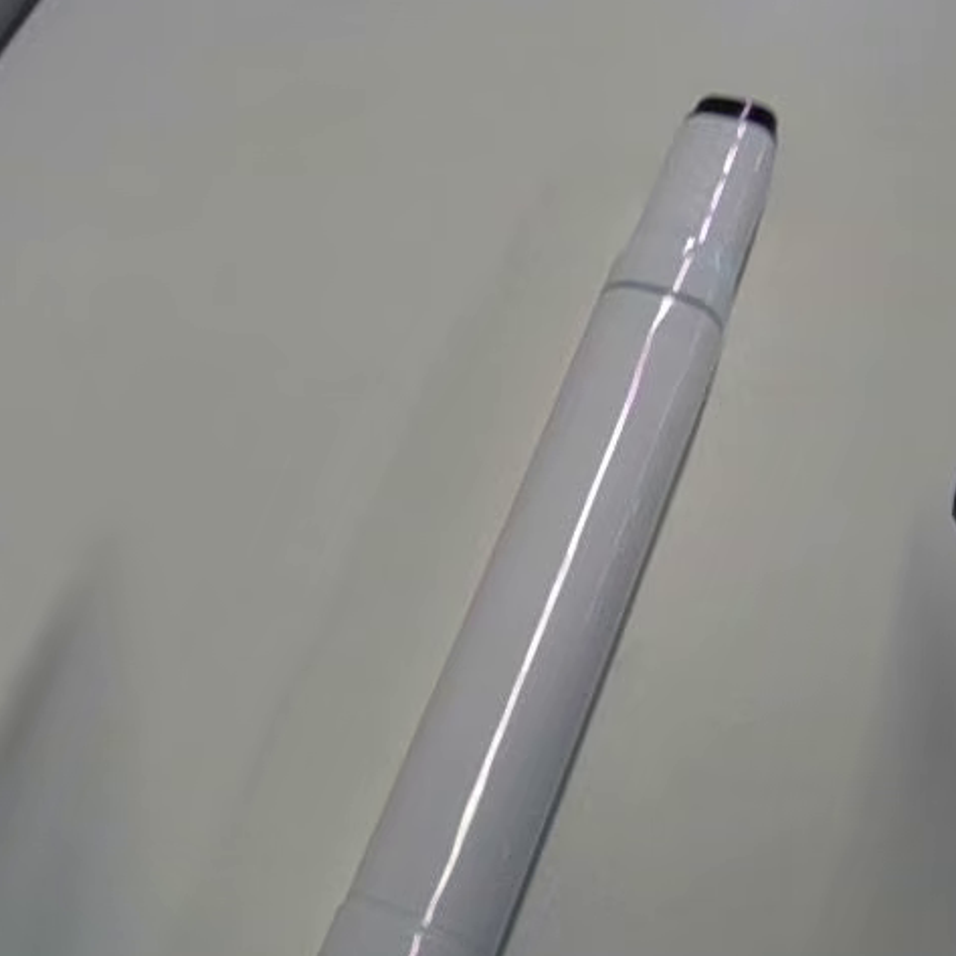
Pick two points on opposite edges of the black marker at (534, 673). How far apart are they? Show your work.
Real span ≈ 1.8 cm
Edges: (455, 643), (596, 697)
Span in the image = √((596 − 455)² + (697 − 643)²) = 151 px
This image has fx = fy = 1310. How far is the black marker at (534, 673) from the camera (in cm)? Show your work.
Distance from the camera = focal length × real span / span in the image = 1310 × 1.8 / 151 = 15.6 cm
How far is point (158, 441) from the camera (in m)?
0.180
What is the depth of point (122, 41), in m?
0.219
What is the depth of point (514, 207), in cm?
19.4
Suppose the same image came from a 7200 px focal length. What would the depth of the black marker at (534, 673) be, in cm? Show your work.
Distance from the camera = focal length × real span / span in the image = 7200 × 1.8 / 151 = 85.8 cm
